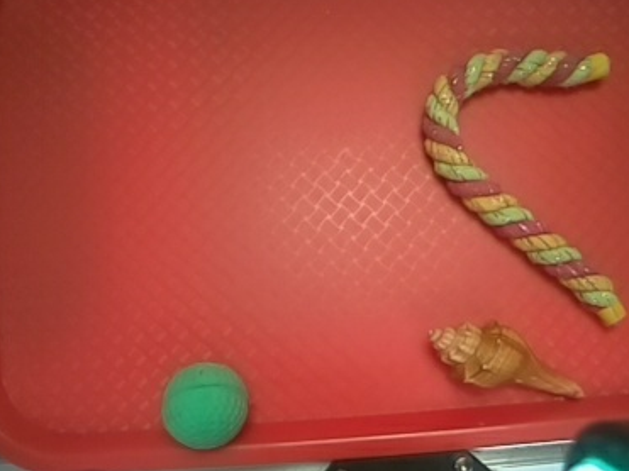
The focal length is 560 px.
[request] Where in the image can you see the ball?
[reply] column 205, row 405
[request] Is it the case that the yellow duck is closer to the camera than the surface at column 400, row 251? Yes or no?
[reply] I don't see any yellow duck in this image.
